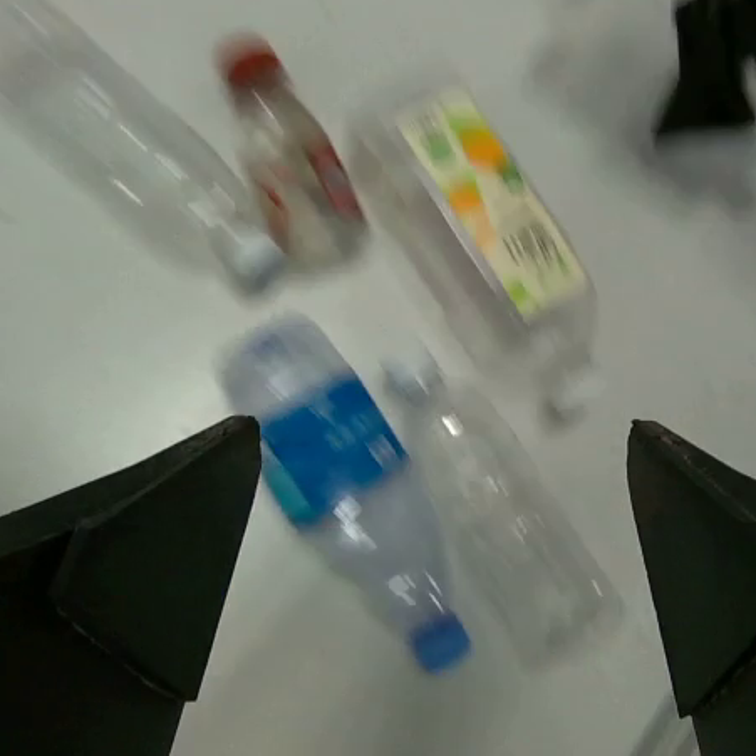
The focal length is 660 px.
Depth-wise, along the approach, the bottle at (x=339, y=475) lies in front of the fingers by 0.108m.
Relative to my fingers, the bottle at (x=339, y=475) is on my left.
